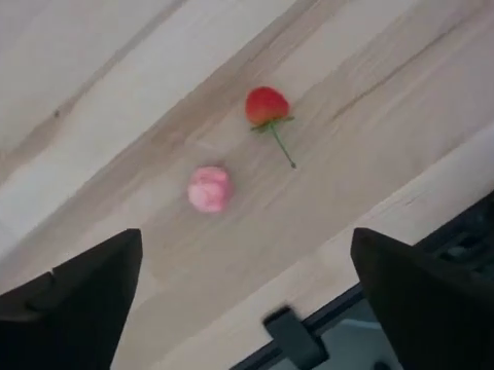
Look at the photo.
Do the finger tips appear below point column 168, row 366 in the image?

No.

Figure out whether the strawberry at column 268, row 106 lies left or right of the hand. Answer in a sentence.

To center on the strawberry at column 268, row 106, the arm must translate right.

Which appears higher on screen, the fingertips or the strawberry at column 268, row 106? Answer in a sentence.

In the image, the strawberry at column 268, row 106 appears higher than the fingertips.

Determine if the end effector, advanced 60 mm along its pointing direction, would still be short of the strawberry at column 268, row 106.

Yes.

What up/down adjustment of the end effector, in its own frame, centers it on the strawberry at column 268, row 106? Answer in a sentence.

To bring the jaws onto the strawberry at column 268, row 106 vertically in the wrist view, the gripper should travel 33 mm up.

